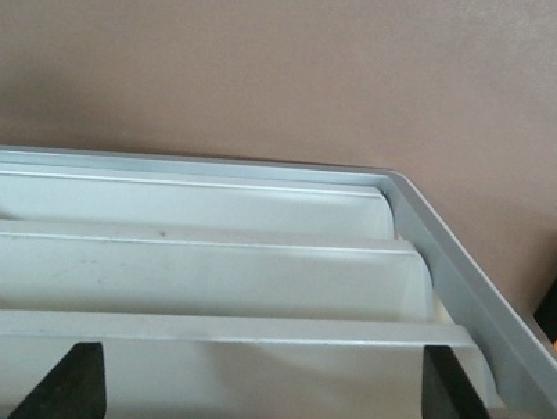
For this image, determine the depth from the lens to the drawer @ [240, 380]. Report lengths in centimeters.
19.7
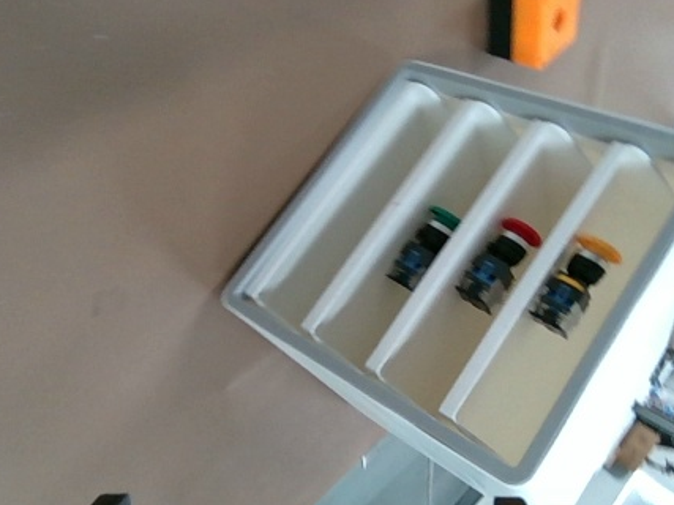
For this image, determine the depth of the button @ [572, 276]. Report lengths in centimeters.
46.7
